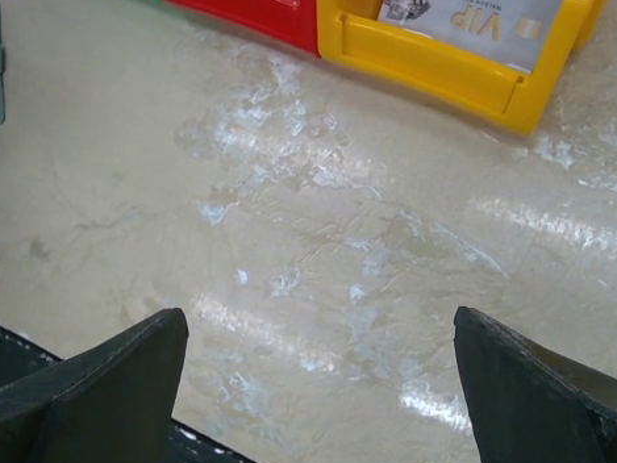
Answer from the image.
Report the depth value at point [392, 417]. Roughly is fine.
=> It's roughly 29 centimeters from the lens.
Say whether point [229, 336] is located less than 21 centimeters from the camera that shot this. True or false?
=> false
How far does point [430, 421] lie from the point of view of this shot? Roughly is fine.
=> About 28 centimeters from the camera.
